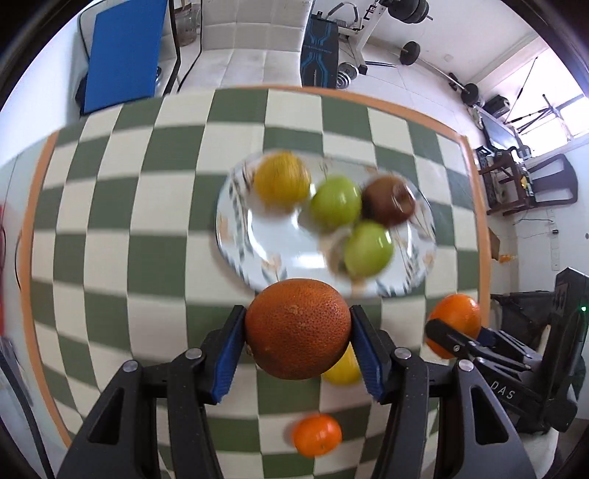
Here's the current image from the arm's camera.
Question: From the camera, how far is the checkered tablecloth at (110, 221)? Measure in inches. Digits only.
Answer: 8.5

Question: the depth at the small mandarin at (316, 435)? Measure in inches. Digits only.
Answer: 7.9

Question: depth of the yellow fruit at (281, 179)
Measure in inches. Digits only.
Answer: 8.0

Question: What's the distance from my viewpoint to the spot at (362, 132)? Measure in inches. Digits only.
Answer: 11.9

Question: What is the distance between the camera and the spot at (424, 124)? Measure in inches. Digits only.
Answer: 13.3

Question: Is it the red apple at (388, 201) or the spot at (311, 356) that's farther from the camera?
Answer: red apple at (388, 201)

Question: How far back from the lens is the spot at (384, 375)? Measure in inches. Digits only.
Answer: 2.6

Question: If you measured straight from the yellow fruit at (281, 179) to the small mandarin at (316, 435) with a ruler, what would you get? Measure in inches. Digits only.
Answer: 11.4

